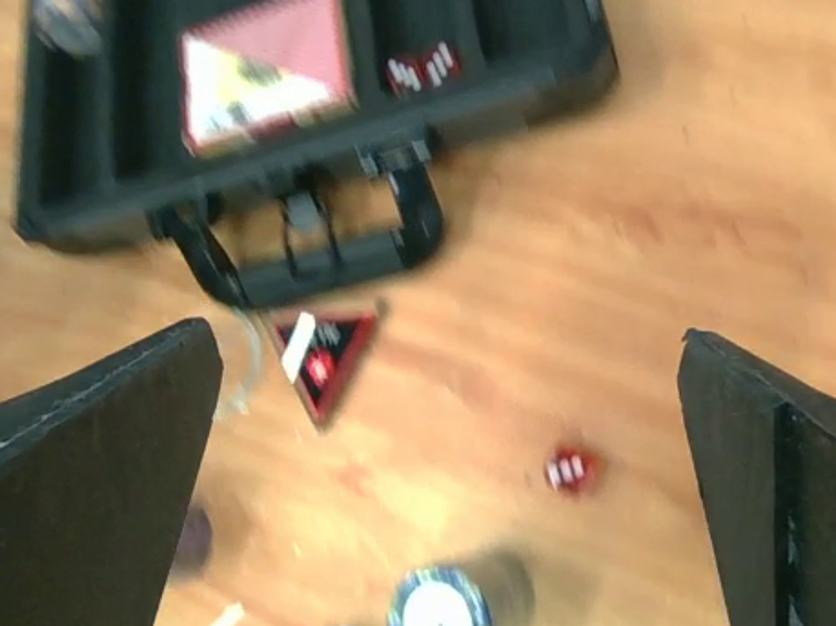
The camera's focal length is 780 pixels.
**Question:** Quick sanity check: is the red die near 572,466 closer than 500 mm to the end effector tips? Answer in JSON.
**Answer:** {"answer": true}

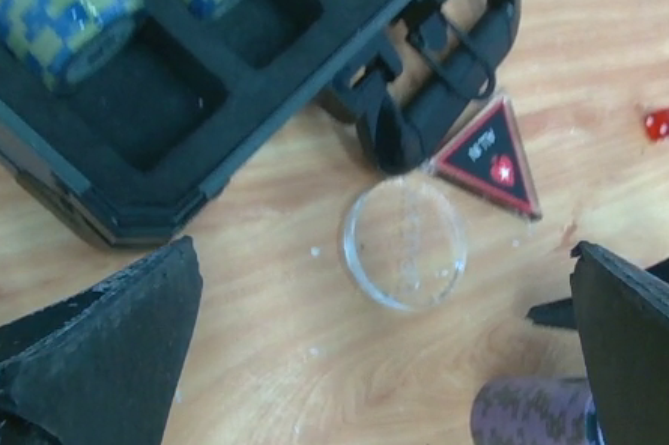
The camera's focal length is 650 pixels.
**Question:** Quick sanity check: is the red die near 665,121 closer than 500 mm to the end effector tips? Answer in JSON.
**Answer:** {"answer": true}

